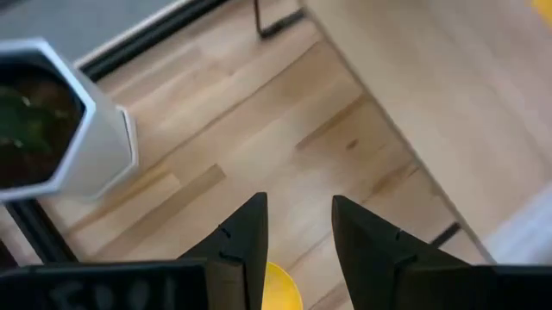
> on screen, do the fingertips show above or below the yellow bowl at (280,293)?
above
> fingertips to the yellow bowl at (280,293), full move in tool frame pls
left: 0.8 cm, down: 20.3 cm, forward: 15.3 cm
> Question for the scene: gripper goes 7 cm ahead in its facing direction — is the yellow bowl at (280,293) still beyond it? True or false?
true
